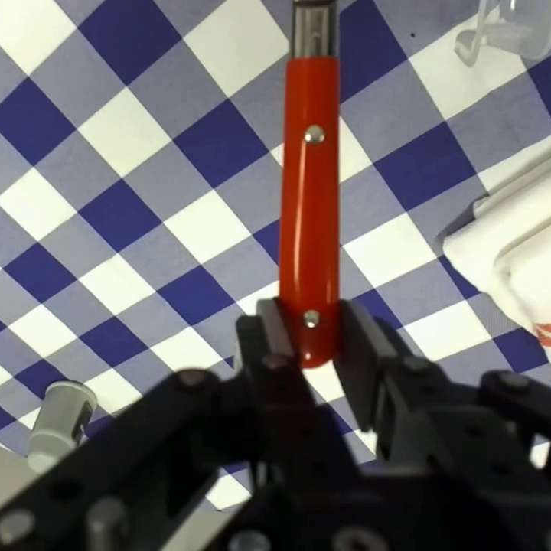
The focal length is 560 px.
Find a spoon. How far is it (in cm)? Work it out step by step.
Pixel: (310, 191)
Edge pixels: (282, 184), (339, 184)
Apparent size = 339 - 282 = 57 px
True size ≈ 1.6 cm
Distance from the camera = focal length × true size / apparent size = 560 × 1.6 / 57 = 15.7 cm
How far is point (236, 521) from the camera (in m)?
0.090
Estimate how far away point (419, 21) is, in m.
0.279
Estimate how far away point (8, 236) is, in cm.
40.5
